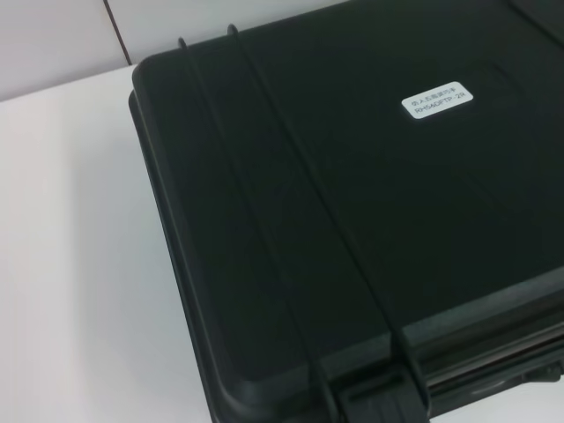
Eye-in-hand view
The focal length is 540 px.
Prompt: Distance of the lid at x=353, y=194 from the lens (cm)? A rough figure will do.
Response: 24

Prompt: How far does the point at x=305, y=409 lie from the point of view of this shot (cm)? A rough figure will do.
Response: 20

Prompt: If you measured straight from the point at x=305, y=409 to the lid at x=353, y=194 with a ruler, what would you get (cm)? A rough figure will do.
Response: 9

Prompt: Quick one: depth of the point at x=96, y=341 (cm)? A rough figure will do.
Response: 35

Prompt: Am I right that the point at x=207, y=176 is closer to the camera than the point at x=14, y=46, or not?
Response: Yes

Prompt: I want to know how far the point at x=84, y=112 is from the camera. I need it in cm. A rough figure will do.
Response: 41

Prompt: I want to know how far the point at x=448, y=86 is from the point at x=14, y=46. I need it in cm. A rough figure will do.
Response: 31

